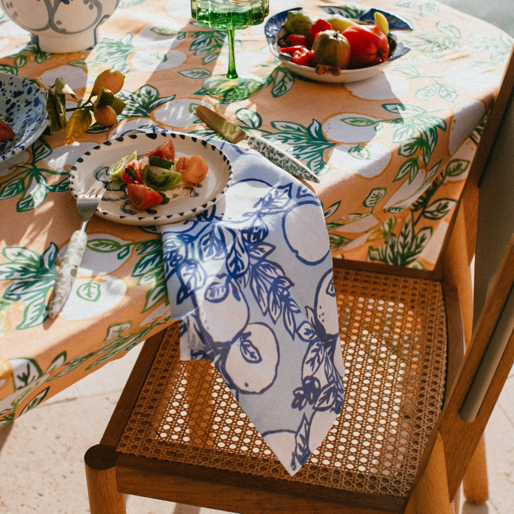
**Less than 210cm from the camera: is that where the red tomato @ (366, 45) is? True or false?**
True.

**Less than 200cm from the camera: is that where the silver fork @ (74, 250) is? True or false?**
True.

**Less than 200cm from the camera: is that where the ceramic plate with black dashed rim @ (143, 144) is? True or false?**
True.

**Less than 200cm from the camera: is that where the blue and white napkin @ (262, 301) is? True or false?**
True.

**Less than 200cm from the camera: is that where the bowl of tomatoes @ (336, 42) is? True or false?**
True.

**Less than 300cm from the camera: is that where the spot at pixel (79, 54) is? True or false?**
True.

